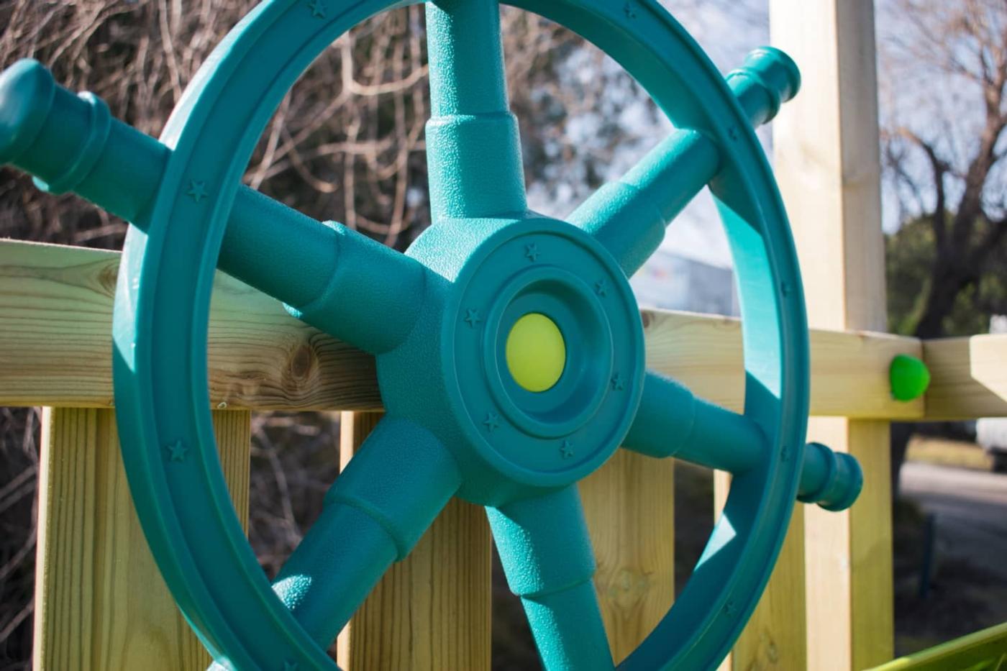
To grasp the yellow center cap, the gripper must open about 1.9 in.
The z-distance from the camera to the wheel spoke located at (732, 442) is 40.4 in.
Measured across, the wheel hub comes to 6.4 in.
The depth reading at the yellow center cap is 35.5 in.
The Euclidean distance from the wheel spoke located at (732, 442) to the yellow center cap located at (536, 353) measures 7.7 in.
